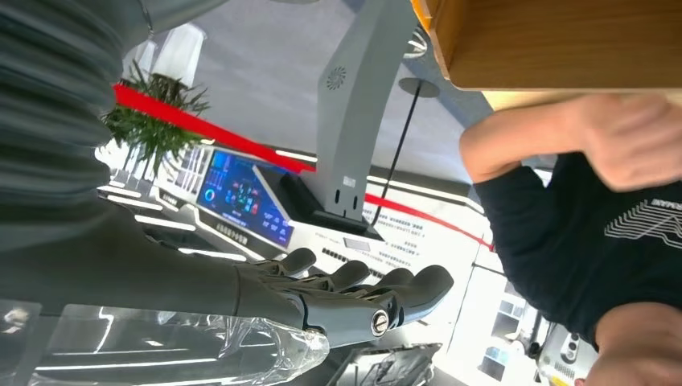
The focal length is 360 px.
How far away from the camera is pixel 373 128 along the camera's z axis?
4.373ft

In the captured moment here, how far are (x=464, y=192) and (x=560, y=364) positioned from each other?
155.27 inches

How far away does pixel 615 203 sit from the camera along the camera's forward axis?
606mm

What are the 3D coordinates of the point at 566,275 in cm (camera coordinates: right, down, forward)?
(39.8, 14.5, 62.6)

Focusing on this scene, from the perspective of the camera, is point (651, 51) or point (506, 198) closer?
point (651, 51)

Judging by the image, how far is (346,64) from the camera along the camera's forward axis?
1299mm

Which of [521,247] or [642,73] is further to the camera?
[521,247]

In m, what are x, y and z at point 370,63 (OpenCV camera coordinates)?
(0.107, -0.464, 1.284)

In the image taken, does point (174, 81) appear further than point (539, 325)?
Yes

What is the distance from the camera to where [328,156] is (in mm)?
1222

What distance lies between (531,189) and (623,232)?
16.4 centimetres

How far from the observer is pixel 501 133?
0.48 meters

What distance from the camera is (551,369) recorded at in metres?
1.60

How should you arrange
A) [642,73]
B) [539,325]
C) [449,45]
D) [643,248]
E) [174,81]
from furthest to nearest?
[174,81]
[539,325]
[643,248]
[449,45]
[642,73]

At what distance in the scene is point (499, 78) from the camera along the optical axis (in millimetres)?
166

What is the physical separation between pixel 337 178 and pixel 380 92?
15.10 inches

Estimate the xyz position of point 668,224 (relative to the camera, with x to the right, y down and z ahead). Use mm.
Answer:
(525, 50, 569)

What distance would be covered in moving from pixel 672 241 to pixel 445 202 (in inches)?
199.08

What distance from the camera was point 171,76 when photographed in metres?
2.52

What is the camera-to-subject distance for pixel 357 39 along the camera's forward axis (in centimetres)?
129.6

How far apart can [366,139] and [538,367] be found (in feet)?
4.42

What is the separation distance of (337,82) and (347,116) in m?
0.16

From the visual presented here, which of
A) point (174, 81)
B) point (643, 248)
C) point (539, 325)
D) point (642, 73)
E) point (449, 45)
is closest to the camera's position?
point (642, 73)
